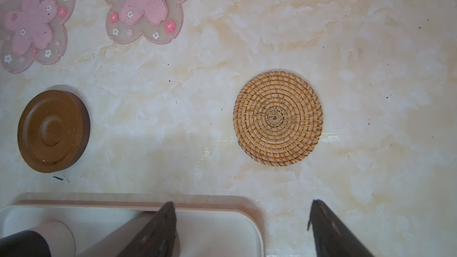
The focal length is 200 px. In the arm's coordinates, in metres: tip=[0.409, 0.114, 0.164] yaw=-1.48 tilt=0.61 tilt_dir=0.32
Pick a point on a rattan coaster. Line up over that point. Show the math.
Rattan coaster: at (277, 118)
Where the gripper would land: (259, 161)
Offset right in the picture ≈ 0.024 m
Offset up in the picture ≈ 0.049 m
Picture right, in the arm's axes = (cos(yaw), sin(yaw)) = (cos(-1.48), sin(-1.48)) = (0.091, -0.996)
Picture up, in the arm's axes = (-sin(yaw), cos(yaw)) = (0.996, 0.091)
Move = offset right * picture right + offset up * picture up = 0.024 * (0.091, -0.996) + 0.049 * (0.996, 0.091) = (0.051, -0.019) m
Target = tip + move = (0.409, 0.114) + (0.051, -0.019) = (0.460, 0.095) m
Distance to move = sqrt(0.051^2 + (-0.019)^2) = 0.054 m
Lined up already (within 0.02 m)? 0.054 >= 0.02, so no
